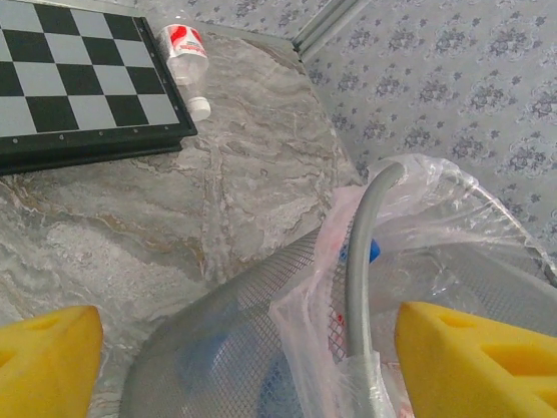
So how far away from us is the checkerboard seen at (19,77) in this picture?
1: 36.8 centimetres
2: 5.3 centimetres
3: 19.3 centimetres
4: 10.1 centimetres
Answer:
1
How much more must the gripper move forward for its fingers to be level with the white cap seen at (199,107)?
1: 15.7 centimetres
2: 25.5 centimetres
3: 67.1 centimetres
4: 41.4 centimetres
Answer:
4
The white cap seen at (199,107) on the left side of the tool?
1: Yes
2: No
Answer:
1
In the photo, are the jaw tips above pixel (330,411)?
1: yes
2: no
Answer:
1
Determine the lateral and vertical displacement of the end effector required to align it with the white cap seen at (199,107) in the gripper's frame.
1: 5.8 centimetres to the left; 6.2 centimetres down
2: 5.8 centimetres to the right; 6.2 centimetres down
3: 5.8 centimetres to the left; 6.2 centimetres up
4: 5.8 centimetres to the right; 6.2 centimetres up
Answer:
1
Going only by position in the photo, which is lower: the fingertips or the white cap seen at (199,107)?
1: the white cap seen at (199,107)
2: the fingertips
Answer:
2
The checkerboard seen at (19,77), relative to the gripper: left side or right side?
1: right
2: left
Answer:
2
